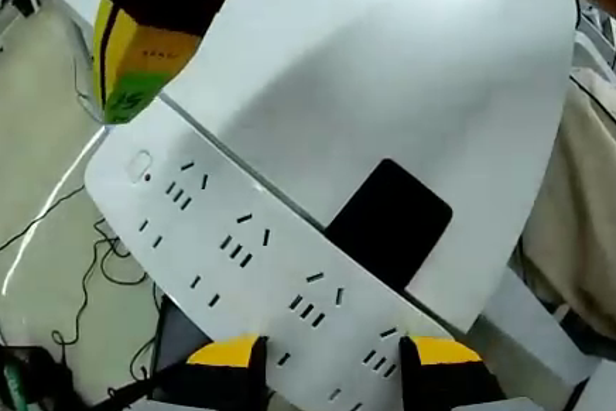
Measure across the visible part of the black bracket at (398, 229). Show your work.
Real span: about 4.9 cm
Edge pixels: (355, 195), (428, 253)
Span in pixels = sqrt((428 - 355)^2 + (253 - 195)^2) = 93 px
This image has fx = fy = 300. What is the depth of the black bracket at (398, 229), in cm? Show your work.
Depth = focal length * real span / span in pixels = 300 * 4.9 / 93 = 15.8 cm
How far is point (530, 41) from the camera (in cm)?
21.1
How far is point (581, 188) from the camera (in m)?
0.235
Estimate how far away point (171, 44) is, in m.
0.071
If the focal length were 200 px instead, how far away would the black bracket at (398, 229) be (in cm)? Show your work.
Depth = focal length * real span / span in pixels = 200 * 4.9 / 93 = 10.5 cm
